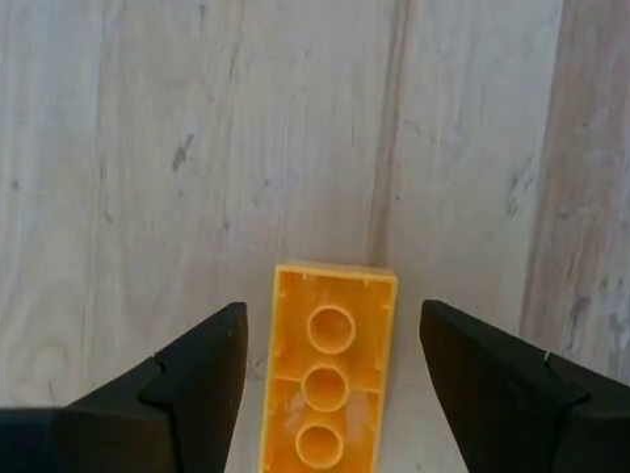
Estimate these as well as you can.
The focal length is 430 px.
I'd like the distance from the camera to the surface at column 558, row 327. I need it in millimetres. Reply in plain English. Along the camera's viewing axis, the surface at column 558, row 327 is 132 millimetres out.
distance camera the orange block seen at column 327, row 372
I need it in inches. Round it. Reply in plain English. Along the camera's viewing axis, the orange block seen at column 327, row 372 is 5 inches out.
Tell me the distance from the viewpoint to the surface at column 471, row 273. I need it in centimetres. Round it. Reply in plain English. In this image, the depth of the surface at column 471, row 273 is roughly 13 centimetres.
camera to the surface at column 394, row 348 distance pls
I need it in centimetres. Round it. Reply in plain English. The camera sees the surface at column 394, row 348 at a depth of 14 centimetres.
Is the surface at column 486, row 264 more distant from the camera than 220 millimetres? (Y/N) N.
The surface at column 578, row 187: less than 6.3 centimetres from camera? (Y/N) N.
